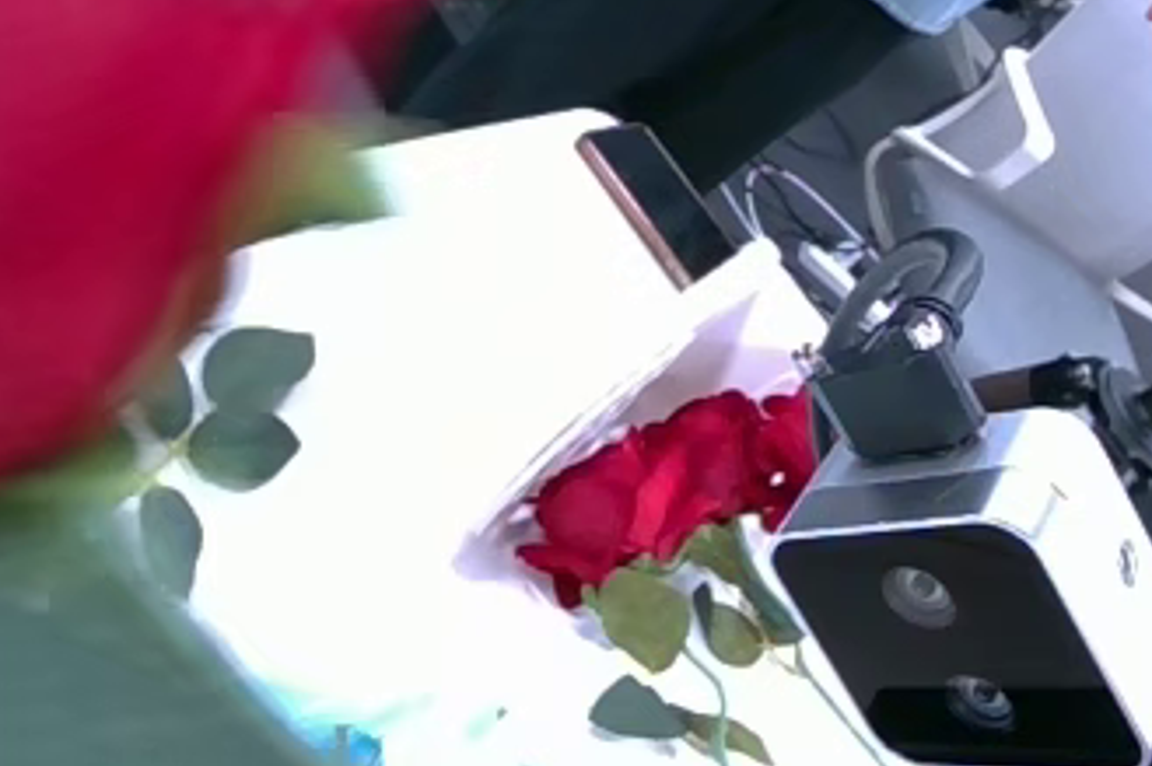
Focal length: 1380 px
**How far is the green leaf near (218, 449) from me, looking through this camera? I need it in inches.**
That's 22.8 in.

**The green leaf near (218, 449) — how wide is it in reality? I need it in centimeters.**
Around 3.2 cm, I'd say.

